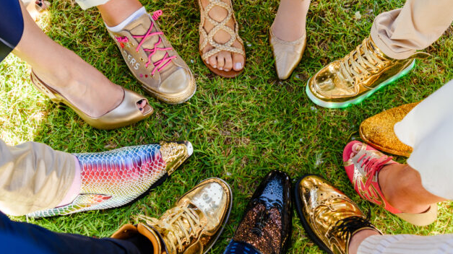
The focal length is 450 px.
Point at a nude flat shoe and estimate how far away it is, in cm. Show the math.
Position in the image: (105, 120)
Opposite edges: (31, 81), (147, 117)
Apparent span = sqrt((147 - 31)^2 + (117 - 81)^2) = 121 px
Physical span: about 21.3 cm
Depth = focal length * physical span / apparent span = 450 * 21.3 / 121 = 79.2 cm
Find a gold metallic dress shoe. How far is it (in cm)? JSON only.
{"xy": [180, 235], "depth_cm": 70.6}
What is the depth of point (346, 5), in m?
0.944
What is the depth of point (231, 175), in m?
0.805
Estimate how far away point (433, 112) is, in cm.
50.2
